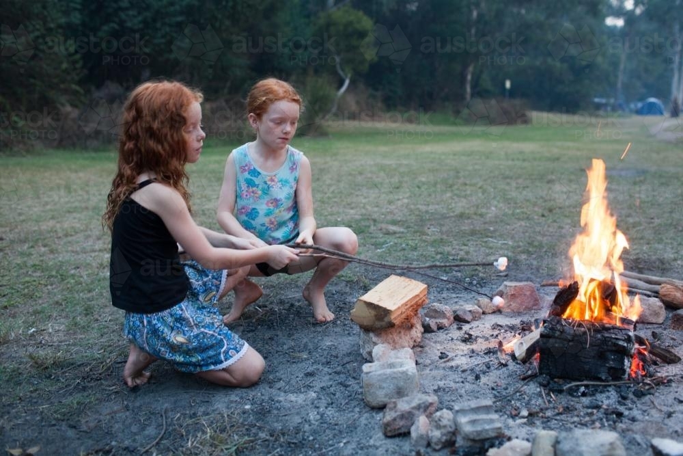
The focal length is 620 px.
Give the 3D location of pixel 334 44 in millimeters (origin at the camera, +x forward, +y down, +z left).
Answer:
(22672, -6743, 263)

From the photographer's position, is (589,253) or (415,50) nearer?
(589,253)

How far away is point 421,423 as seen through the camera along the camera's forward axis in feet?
6.97

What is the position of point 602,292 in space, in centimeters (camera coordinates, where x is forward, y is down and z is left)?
(268, 28, -113)

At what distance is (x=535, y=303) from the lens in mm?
3365

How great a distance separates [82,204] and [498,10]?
99.9 feet

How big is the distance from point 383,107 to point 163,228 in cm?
2626

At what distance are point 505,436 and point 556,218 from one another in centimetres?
427

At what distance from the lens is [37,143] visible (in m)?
13.2

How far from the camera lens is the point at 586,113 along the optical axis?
39.4 meters

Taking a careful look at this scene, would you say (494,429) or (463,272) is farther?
(463,272)

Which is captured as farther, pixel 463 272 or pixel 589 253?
pixel 463 272

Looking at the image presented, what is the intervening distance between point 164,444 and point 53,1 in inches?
591

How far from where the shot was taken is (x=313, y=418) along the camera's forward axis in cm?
238

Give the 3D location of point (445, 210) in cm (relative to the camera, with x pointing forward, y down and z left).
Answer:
(649, -19, -109)

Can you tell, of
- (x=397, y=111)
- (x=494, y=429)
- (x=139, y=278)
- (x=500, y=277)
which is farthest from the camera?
(x=397, y=111)

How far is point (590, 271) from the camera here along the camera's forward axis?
9.38ft

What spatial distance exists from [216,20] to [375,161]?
982 cm

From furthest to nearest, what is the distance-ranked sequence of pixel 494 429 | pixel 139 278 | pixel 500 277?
pixel 500 277
pixel 139 278
pixel 494 429

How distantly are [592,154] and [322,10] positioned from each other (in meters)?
19.1

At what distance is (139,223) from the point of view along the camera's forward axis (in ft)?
8.36

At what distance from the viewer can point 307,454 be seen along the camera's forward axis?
7.07 feet

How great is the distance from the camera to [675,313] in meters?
3.01
